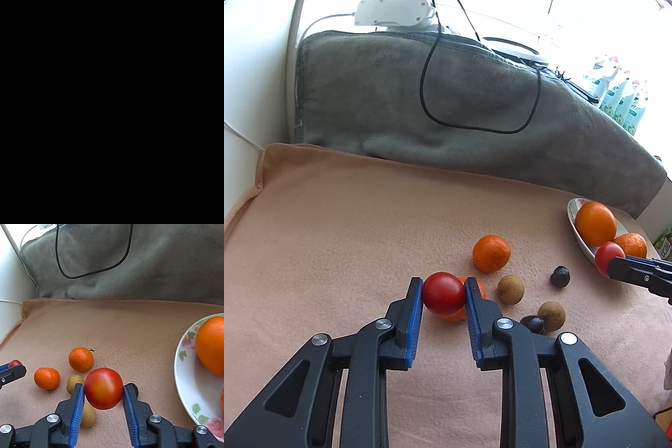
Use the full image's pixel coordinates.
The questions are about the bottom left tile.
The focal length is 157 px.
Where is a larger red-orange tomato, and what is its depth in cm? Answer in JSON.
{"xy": [103, 388], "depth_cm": 10.6}
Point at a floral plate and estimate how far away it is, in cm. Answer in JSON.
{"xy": [185, 379], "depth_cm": 14.9}
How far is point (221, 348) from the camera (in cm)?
12.3
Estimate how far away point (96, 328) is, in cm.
29.0
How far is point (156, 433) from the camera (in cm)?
6.7
